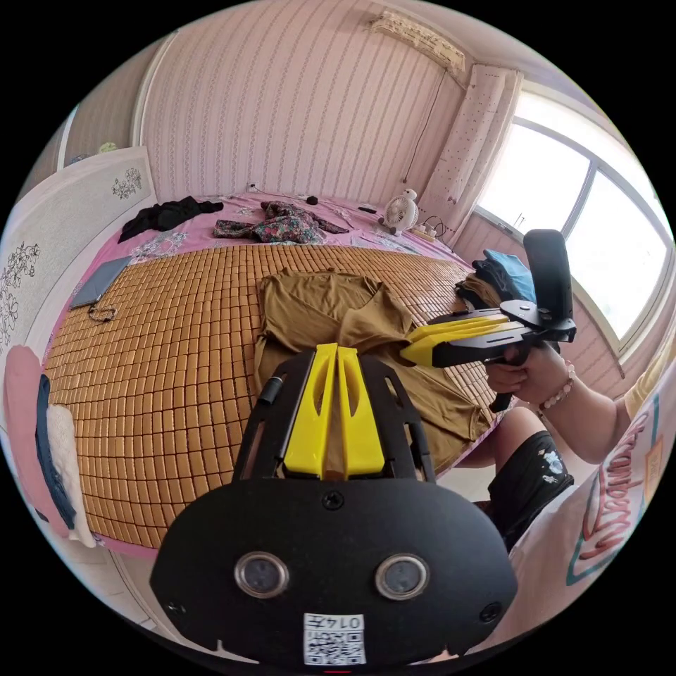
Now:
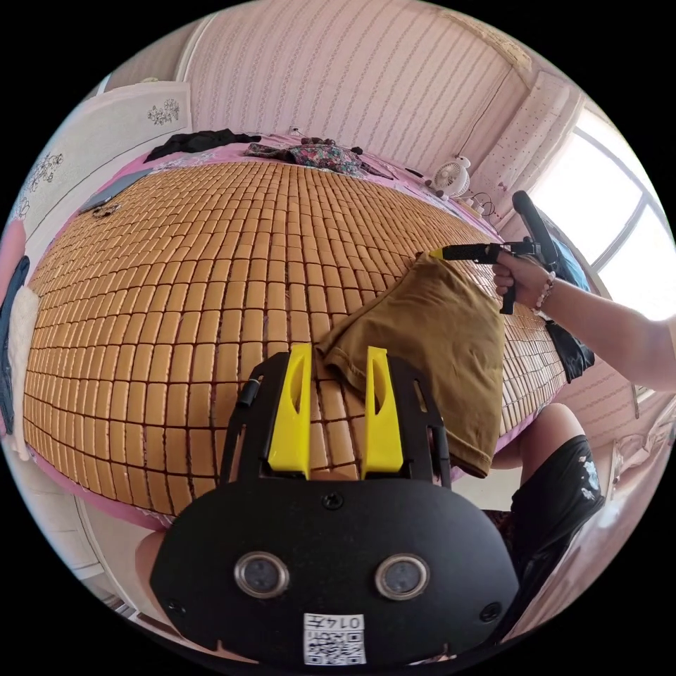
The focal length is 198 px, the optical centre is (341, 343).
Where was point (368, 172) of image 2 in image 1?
[326, 232]
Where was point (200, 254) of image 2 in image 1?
[219, 373]
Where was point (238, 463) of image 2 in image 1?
on the gripper
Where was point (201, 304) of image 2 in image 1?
[238, 415]
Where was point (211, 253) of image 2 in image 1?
[228, 371]
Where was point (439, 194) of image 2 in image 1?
[393, 231]
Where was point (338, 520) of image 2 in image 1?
on the gripper
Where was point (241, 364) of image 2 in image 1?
hidden
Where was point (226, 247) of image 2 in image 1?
[237, 364]
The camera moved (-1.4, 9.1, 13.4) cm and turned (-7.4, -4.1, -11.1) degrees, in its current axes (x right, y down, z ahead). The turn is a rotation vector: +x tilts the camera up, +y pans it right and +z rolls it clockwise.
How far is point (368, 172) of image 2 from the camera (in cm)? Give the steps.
Same point in image 1: (326, 232)
Lens distortion: too large to triangulate
Depth by eye ~ 67.6 cm
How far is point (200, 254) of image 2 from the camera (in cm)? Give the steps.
Same point in image 1: (219, 373)
Lens distortion: too large to triangulate
Depth by eye ~ 21.6 cm
